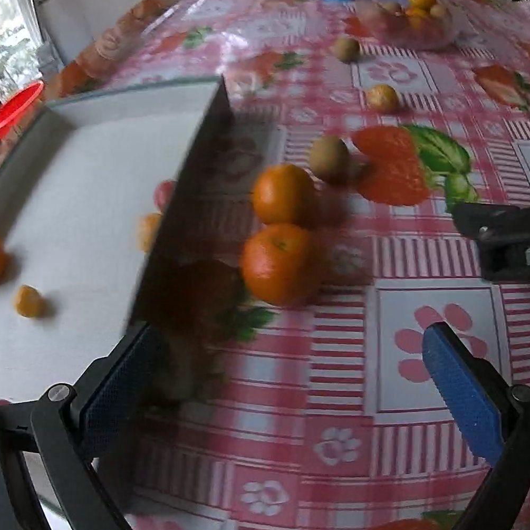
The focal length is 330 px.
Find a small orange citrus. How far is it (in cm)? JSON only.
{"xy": [282, 262], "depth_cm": 13.9}
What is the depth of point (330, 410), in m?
0.130
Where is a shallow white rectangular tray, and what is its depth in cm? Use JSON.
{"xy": [66, 200], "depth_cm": 21.4}
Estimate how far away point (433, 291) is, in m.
0.156
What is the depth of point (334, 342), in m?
0.149
